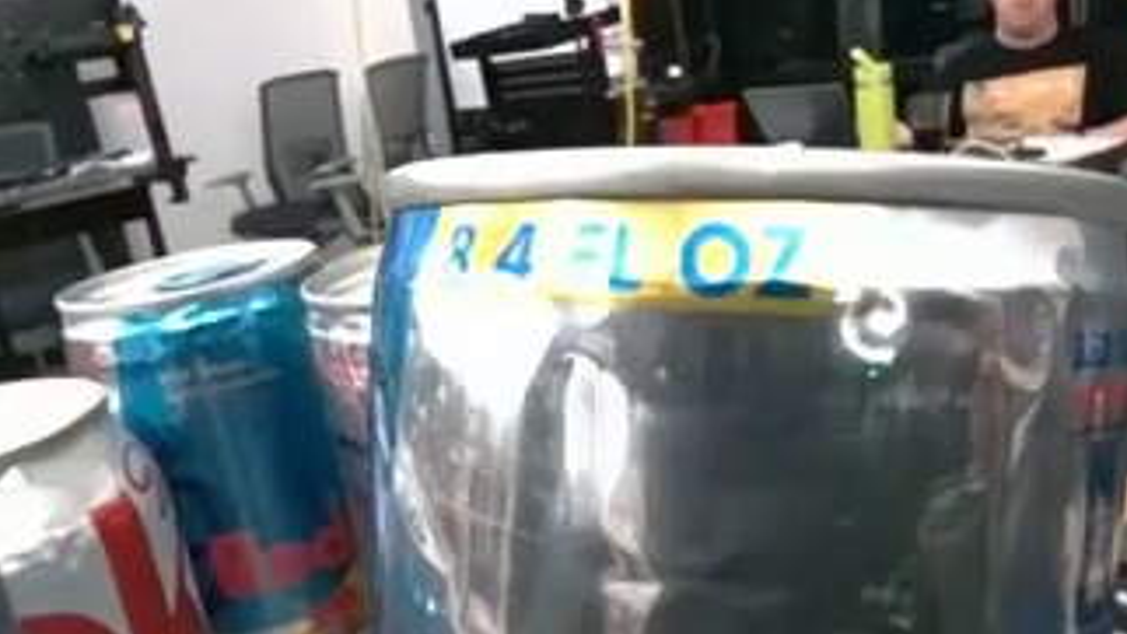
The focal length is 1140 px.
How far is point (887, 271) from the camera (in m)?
0.064
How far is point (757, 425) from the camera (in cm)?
6.5
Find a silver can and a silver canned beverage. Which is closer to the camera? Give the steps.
Silver can: at (757, 366), depth ~ 6.4 cm
Silver canned beverage: at (75, 520), depth ~ 17.6 cm
Compare the depths: 6.4 < 17.6
Closer: silver can
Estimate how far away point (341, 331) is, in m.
0.188
